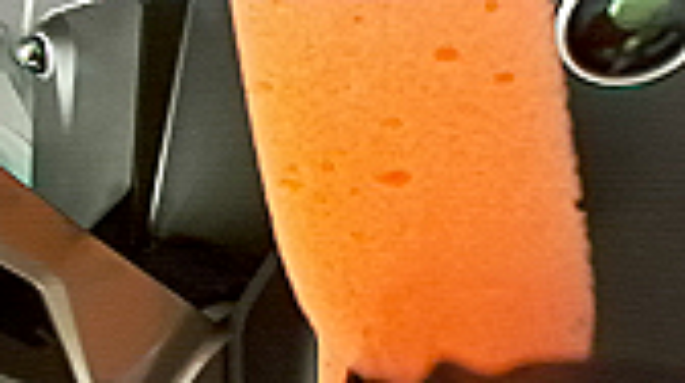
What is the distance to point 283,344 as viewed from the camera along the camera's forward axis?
249 millimetres

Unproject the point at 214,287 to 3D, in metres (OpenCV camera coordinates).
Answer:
(-0.094, 0.073, 0.281)

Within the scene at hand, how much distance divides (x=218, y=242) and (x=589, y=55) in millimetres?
302

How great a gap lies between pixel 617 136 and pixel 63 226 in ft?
0.85

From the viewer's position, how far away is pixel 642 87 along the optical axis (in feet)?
0.50

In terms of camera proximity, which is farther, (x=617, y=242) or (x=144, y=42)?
(x=144, y=42)

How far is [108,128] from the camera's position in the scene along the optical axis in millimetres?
370

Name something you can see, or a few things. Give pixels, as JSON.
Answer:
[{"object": "orange-red sponge", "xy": [417, 185]}]

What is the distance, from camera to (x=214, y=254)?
0.33 m

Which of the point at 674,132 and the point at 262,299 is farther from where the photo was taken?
the point at 262,299

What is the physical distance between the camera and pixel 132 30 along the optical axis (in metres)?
0.34

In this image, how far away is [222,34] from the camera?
13.39 inches

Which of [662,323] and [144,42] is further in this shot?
[144,42]

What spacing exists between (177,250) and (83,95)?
0.21m

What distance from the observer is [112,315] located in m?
0.19

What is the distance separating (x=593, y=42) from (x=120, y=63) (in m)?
0.39

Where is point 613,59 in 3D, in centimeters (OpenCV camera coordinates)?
(11.9, -5.8, 15.0)

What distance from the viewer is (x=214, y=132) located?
0.34 m
